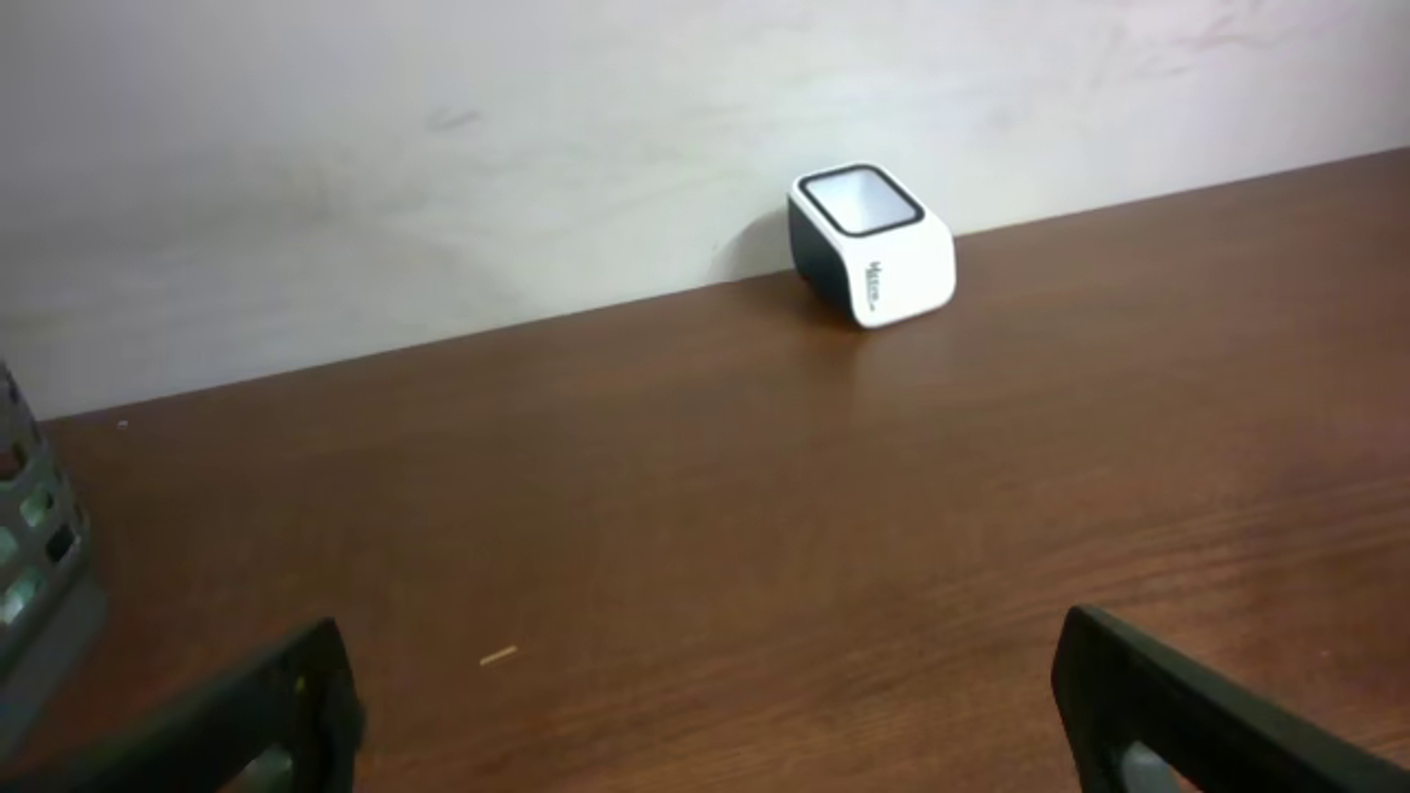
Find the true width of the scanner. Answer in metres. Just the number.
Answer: 0.124
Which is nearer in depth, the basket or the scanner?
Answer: basket
